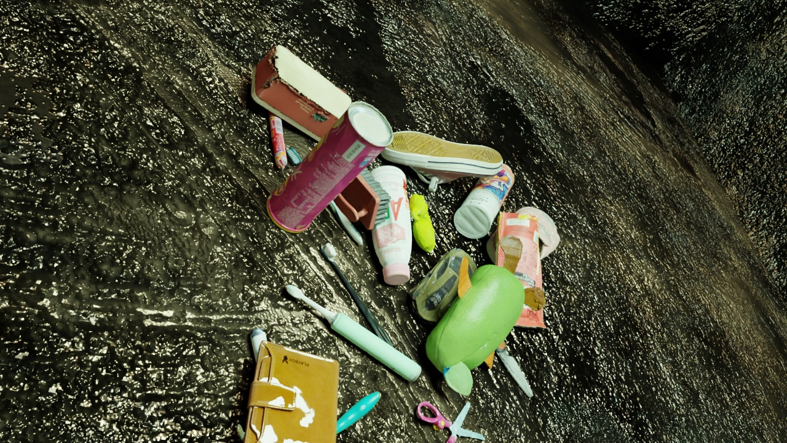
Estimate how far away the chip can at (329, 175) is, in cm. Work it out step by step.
Opposite edges: (381, 113), (274, 222)
Physical size across the line of sight ≈ 20.5 cm
Apparent size = √((381 − 274)² + (222 − 113)²) = 153 px
Focal length ≈ 560 px
Depth = focal length × physical size / apparent size = 560 × 20.5 / 153 = 75.0 cm
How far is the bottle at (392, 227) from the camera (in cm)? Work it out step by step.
Opposite edges: (387, 165), (395, 285)
Physical size across the line of sight ≈ 19.3 cm
Apparent size = √((395 − 387)² + (285 − 165)²) = 120 px
Depth = focal length × physical size / apparent size = 560 × 19.3 / 120 = 90.1 cm
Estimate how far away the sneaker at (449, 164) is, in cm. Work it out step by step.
Opposite edges: (382, 151), (494, 175)
Physical size across the line of sight ≈ 21.9 cm
Apparent size = √((494 − 382)² + (175 − 151)²) = 115 px
Depth = focal length × physical size / apparent size = 560 × 21.9 / 115 = 106.6 cm
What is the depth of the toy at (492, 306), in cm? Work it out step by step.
Opposite edges: (521, 244), (427, 357)
Physical size across the line of sight ≈ 22.5 cm
Apparent size = √((521 − 427)² + (357 − 244)²) = 147 px
Depth = focal length × physical size / apparent size = 560 × 22.5 / 147 = 85.7 cm
